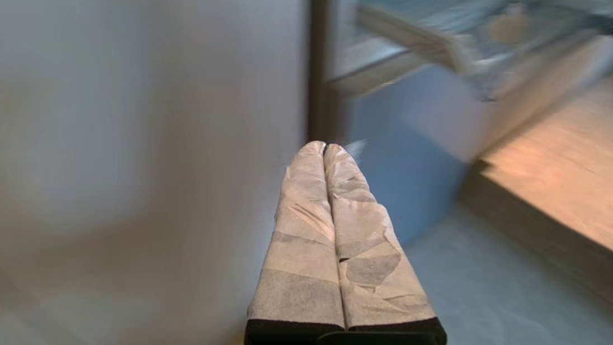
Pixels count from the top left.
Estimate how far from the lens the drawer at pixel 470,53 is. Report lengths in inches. 19.7
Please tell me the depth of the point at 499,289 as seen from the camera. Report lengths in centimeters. 117.0
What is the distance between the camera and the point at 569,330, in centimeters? 108.5
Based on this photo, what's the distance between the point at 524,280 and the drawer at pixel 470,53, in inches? 38.9
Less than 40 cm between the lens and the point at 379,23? Nope
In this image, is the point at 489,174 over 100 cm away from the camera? Yep
